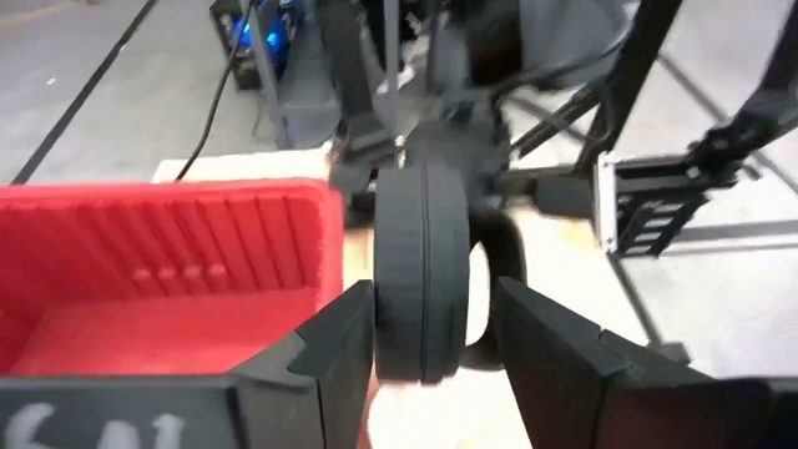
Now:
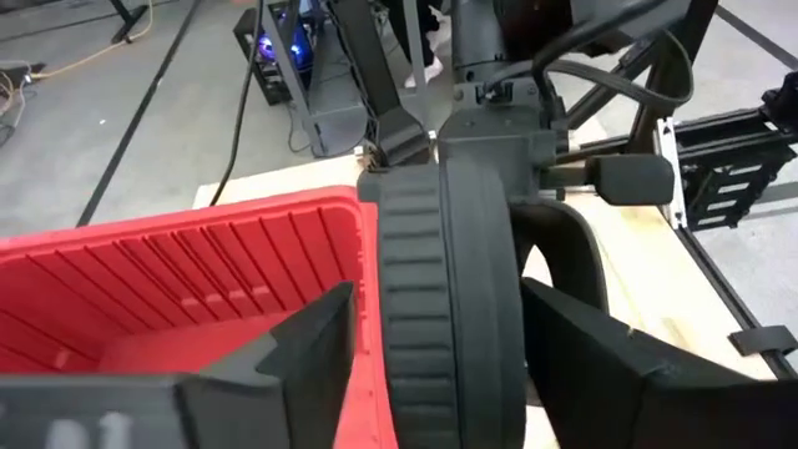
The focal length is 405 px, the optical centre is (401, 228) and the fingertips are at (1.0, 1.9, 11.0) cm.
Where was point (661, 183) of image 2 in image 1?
[582, 202]
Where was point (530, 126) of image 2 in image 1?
[483, 143]
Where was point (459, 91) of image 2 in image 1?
[428, 104]
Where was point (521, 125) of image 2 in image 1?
[476, 141]
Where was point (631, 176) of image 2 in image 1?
[561, 196]
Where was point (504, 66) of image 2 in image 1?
[468, 89]
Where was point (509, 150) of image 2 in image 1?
[464, 161]
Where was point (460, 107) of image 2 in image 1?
[427, 119]
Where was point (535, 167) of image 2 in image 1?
[483, 179]
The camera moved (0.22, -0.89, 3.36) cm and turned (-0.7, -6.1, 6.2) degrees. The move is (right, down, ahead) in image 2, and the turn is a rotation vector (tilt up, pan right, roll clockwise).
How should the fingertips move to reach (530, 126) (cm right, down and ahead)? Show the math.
In image 1: (483, 143)
Lens distortion: small, but the shift is too small to rely on once the turn is undone
Depth ≈ 19.3 cm
Right of the camera = (x − centre x) × depth ÷ focal length = (530 − 401) × 19.3 ÷ 405 = 6.1 cm
Down from the camera = (y − centre y) × depth ÷ focal length = (126 − 228) × 19.3 ÷ 405 = -4.9 cm
From the fingertips = (right, down, depth) − fingertips = (6.1, -4.9, 19.3) − (1.0, 1.9, 11.0) = (5.1, -6.8, 8.3) cm
Would closing now pinch that exact spot? no
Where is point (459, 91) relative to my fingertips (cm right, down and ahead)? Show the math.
In image 1: (428, 104)
Lens distortion: small
With the camera's turn undone = (428, 104) rotated by (0.7, 6.1, -6.2) degrees = (458, 93)
Disparity in y = 93 − 91 = 2 px, too small to triangulate
Depth ≈ 23.7 cm
Right of the camera = (x − centre x) × depth ÷ focal length = (459 − 401) × 23.7 ÷ 405 = 3.4 cm
Down from the camera = (y − centre y) × depth ÷ focal length = (91 − 228) × 23.7 ÷ 405 = -8.0 cm
From the fingertips = (right, down, depth) − fingertips = (3.4, -8.0, 23.7) − (1.0, 1.9, 11.0) = (2.4, -9.9, 12.7) cm
Would closing now pinch that exact spot? no
